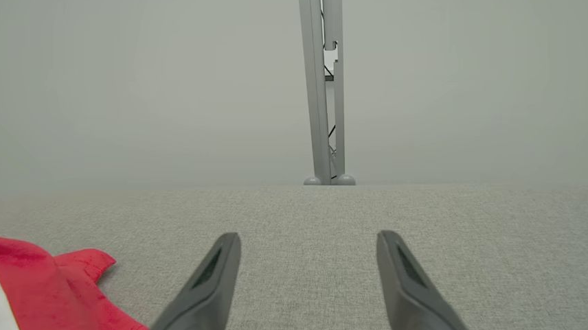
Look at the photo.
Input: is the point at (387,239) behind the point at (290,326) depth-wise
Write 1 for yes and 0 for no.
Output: 0
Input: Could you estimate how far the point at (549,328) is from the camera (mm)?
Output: 202
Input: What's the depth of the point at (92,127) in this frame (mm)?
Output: 782
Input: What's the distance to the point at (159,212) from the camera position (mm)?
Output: 399
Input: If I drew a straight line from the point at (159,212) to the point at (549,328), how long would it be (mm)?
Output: 385
